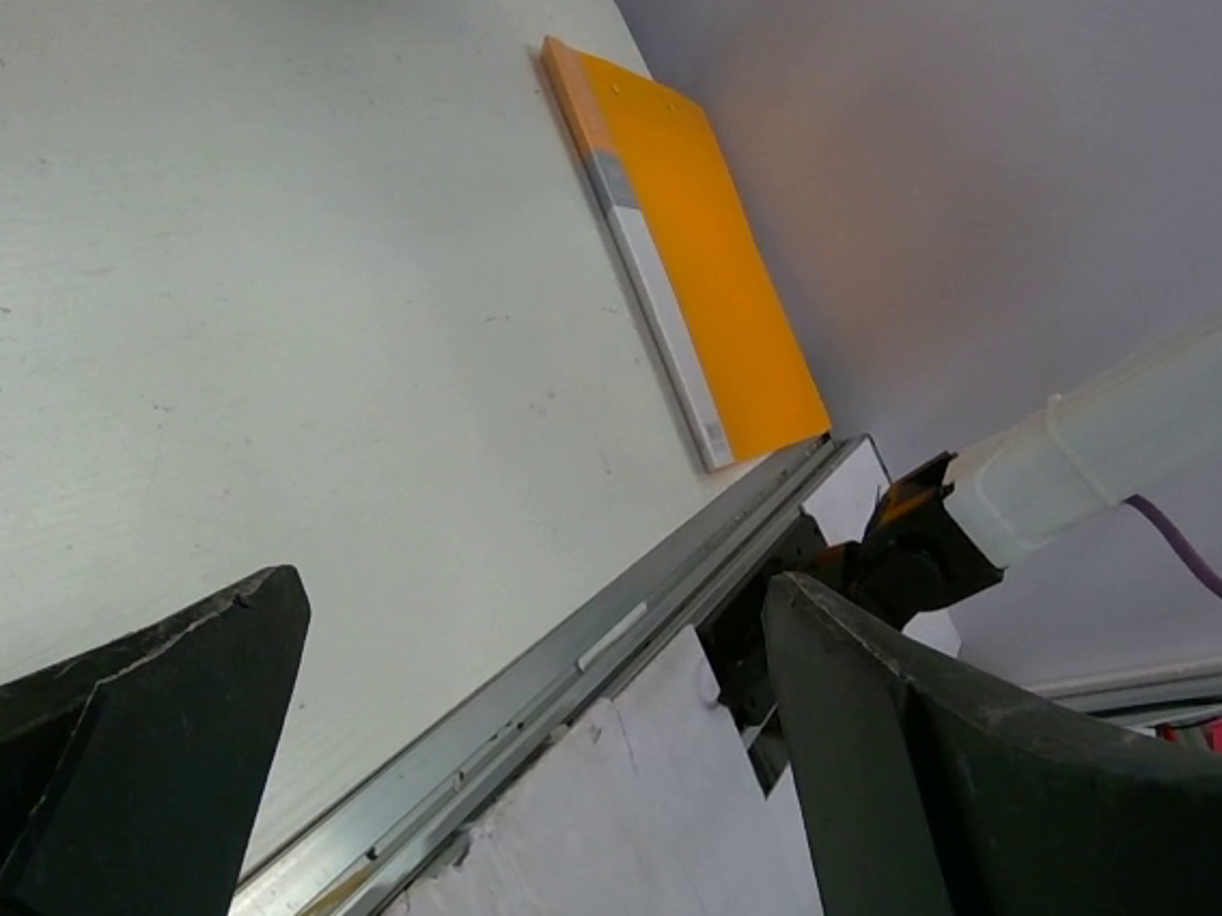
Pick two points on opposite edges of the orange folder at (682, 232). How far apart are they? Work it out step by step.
Physical size ~ 31.6 cm
Edges: (613, 63), (771, 450)
Size in the image = sqrt((771 - 613)**2 + (450 - 63)**2) = 418 px
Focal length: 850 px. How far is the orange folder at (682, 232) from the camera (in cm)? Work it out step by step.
Distance = focal length * physical size / size in the image = 850 * 31.6 / 418 = 64.3 cm
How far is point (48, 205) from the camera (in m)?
0.296
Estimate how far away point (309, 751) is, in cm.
30.4
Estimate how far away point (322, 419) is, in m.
0.353
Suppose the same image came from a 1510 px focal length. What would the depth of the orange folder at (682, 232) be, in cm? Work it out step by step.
Distance = focal length * physical size / size in the image = 1510 * 31.6 / 418 = 114.2 cm
